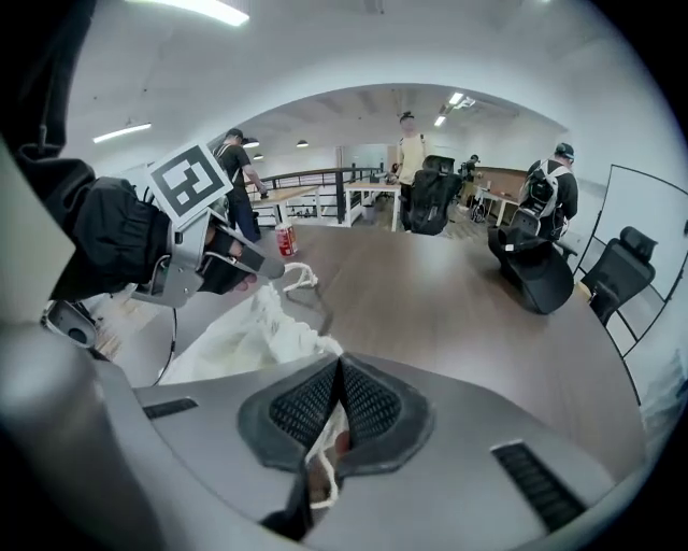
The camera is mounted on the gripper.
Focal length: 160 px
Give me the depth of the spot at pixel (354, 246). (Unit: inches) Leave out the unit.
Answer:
19.3
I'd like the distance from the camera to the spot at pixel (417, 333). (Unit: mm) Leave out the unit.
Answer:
235
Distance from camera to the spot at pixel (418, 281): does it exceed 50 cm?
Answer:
no
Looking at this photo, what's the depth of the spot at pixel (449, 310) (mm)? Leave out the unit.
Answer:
264
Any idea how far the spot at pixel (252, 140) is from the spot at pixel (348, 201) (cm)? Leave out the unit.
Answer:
401.4
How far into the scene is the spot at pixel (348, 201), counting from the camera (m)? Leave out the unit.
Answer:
2.260
